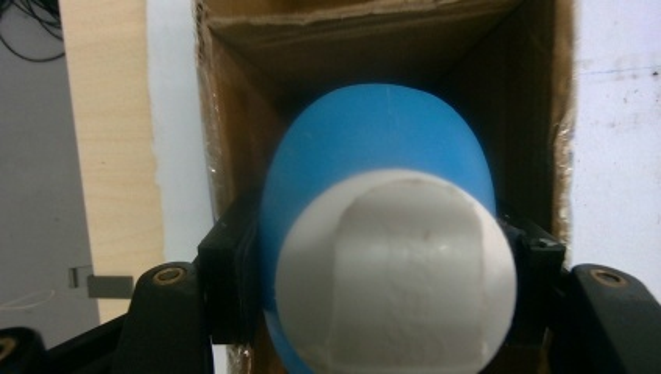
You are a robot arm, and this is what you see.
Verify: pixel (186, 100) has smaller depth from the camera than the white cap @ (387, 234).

No

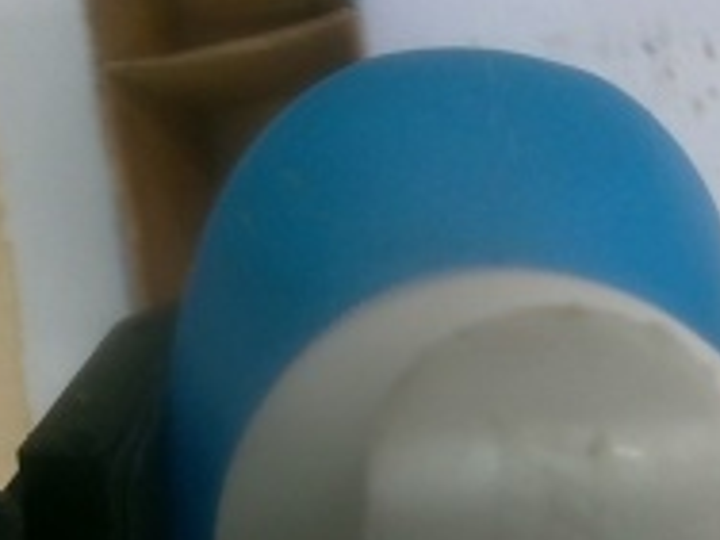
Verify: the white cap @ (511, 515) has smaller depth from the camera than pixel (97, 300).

Yes

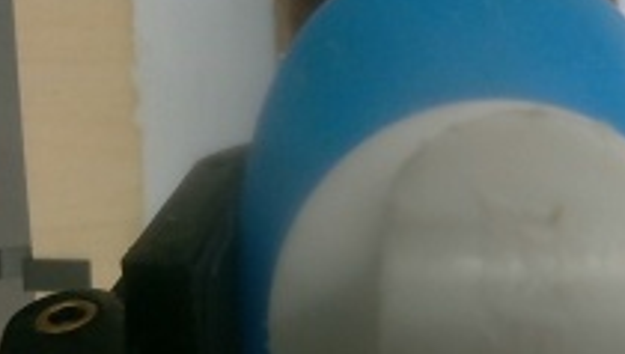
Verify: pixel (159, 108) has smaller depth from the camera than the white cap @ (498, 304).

No

